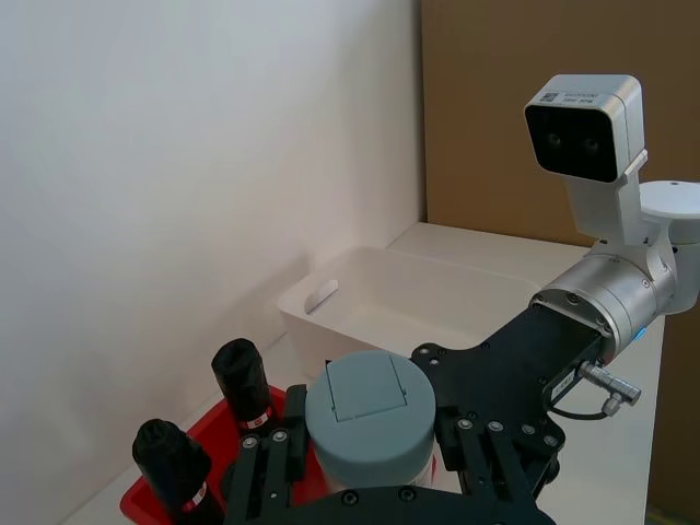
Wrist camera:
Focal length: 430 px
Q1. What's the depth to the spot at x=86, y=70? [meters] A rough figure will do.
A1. 0.40 meters from the camera.

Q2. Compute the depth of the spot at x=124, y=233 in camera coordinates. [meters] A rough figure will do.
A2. That's 0.45 meters.

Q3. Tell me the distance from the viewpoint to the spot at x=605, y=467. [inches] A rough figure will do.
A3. Depth: 18 inches.

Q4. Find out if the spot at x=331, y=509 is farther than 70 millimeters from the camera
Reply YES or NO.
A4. YES.

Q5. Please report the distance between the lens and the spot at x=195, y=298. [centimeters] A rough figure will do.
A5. I'd estimate 54 centimeters.

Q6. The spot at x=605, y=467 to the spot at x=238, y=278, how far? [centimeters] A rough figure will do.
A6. That's roughly 49 centimeters.

